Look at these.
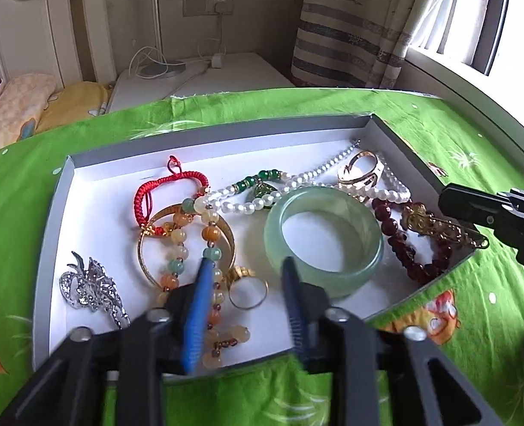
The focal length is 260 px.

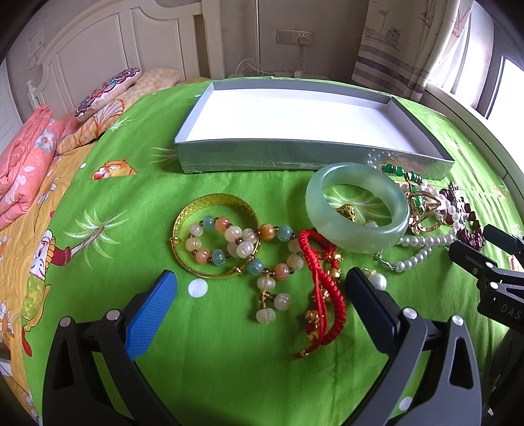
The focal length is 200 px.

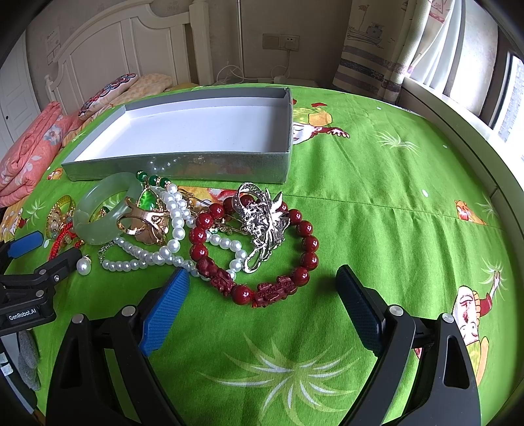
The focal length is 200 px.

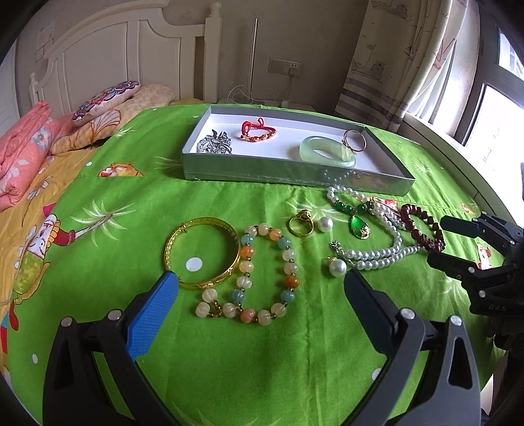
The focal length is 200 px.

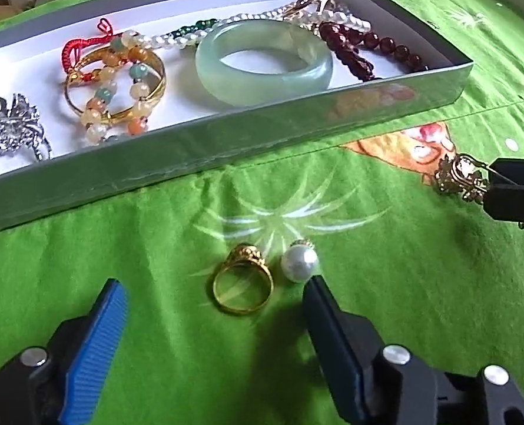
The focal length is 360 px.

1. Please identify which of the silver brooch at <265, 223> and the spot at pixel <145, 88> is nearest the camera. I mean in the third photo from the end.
silver brooch at <265, 223>
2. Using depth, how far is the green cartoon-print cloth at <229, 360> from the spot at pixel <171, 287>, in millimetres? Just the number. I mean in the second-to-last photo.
56
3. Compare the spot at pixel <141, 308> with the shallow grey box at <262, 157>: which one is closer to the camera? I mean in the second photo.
spot at pixel <141, 308>
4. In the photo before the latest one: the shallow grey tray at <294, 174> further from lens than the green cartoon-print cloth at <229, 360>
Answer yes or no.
Yes
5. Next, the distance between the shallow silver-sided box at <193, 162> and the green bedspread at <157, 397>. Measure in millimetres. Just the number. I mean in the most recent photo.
96
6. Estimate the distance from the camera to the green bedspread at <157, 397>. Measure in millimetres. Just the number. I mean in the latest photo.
106
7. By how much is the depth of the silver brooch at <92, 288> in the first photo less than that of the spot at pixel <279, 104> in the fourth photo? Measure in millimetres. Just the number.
783
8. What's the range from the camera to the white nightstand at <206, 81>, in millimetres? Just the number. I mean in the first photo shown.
660
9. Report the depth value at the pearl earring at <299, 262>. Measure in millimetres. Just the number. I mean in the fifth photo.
128
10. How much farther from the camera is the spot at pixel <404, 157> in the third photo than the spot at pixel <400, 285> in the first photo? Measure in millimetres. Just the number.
42
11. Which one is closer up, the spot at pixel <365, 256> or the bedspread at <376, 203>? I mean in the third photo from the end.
spot at pixel <365, 256>
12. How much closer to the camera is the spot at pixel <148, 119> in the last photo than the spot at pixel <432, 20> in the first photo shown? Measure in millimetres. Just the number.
249
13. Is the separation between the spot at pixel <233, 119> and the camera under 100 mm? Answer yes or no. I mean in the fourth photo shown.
No
